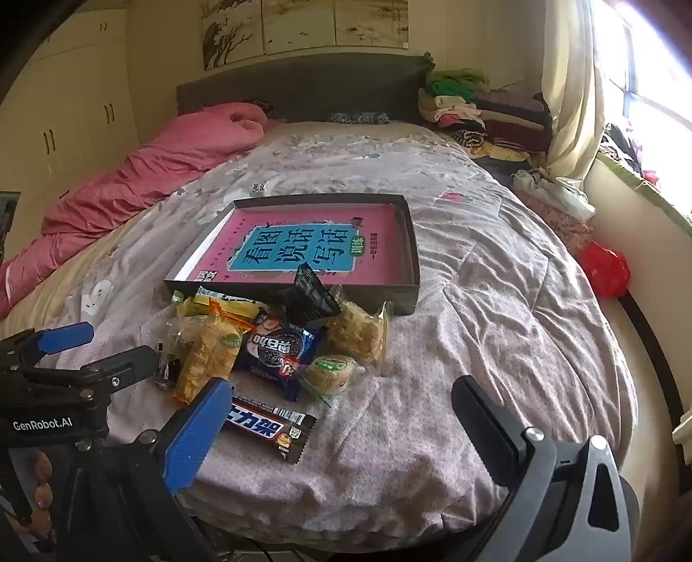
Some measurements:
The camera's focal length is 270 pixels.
From the camera, how far is the shallow dark box near 415,259 (centimetres)? Format: JSON
=> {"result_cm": 27.6}
Find the distance between the brown chocolate bar near 272,428 and the blue Oreo pack near 277,346. Give it in centimetres. Format: JSON
=> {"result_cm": 7.1}
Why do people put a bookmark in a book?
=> So they can easily find the page where they stopped reading.
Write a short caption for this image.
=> Robot grippers reach toward packaged snacks piled on a bed.
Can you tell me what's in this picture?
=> A bed with a pale patterned cover holds a pile of wrapped snacks beside a shallow dark box with a pink and blue printed insert, with black robot grippers in the foreground.
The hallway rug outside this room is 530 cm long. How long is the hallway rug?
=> 530 cm
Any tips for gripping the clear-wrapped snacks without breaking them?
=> Grip lightly, avoid crushing them
